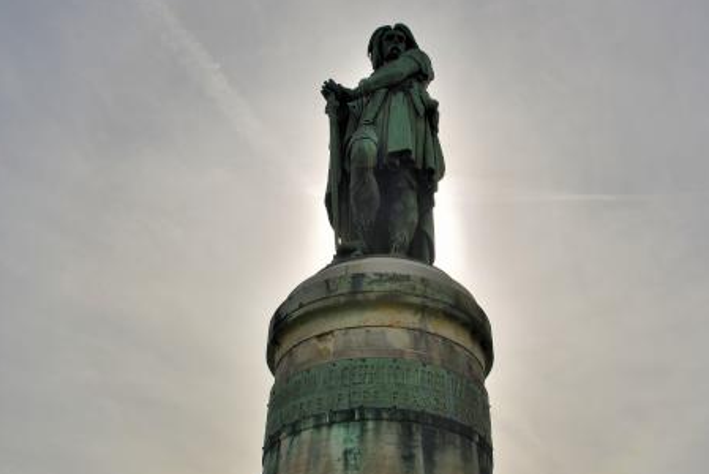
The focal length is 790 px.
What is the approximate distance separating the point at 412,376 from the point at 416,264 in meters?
1.52

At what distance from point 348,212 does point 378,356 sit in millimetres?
3155

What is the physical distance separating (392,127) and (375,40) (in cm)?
230

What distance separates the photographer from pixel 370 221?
33.0 feet

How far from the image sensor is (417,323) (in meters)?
8.39

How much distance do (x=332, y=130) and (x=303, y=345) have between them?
3.58m

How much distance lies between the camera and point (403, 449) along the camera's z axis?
7383 millimetres

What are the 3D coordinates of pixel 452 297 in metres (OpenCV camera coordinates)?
(1.07, 0.66, 8.63)

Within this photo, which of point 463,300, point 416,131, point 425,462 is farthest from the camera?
point 416,131

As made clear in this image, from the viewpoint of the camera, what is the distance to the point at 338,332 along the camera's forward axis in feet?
27.6

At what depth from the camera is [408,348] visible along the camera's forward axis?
814 centimetres

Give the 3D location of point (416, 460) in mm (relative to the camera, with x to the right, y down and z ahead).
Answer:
(568, 2053, 7339)

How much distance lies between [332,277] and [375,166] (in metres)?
2.06

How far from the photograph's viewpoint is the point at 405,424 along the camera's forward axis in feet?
24.7

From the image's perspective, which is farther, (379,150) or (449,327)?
(379,150)

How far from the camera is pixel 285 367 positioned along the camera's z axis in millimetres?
8758

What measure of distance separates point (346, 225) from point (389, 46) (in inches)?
119

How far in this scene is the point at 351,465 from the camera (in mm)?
7299

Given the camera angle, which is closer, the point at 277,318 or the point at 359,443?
the point at 359,443

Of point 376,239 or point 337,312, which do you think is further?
point 376,239

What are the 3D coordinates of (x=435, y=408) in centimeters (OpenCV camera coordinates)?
(79, 167, 776)

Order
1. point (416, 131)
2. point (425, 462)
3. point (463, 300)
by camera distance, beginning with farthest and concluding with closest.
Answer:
point (416, 131) > point (463, 300) > point (425, 462)

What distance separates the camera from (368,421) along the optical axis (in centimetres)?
754
